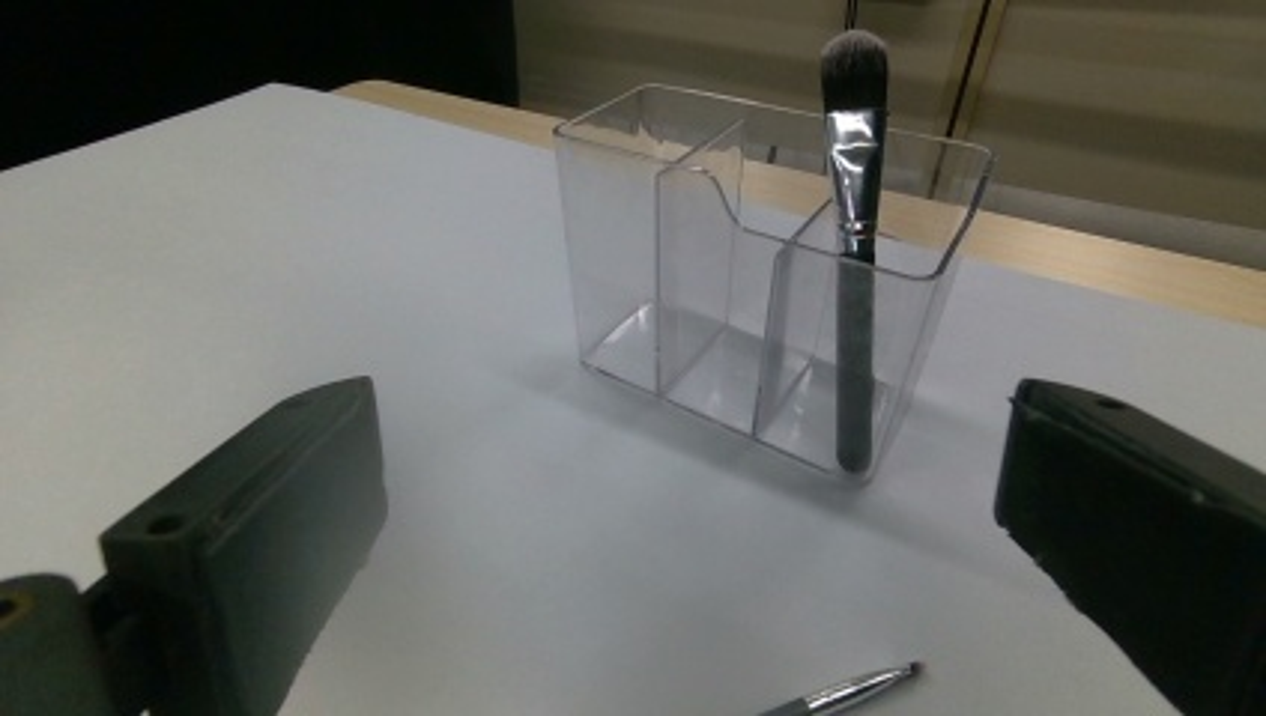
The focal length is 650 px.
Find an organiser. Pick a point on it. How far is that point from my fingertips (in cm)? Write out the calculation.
Where the fingertips would meet: at (683, 394), depth ~ 11.2 cm
Organiser: at (715, 278), depth ~ 20.6 cm
Forward = object depth - fingertip depth = 20.6 - 11.2 = 9.4 cm
Right of the fingertips ~ 1.7 cm
Down from the fingertips ~ -3.1 cm
Straight-line distance = sqrt(forward**2 + right**2 + down**2) = sqrt(9.4**2 + 1.7**2 + (-3.1)**2) = 10.0 cm
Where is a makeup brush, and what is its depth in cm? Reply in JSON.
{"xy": [855, 52], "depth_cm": 20.1}
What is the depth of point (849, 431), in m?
0.210
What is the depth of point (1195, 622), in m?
0.064
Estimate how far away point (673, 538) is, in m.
0.209
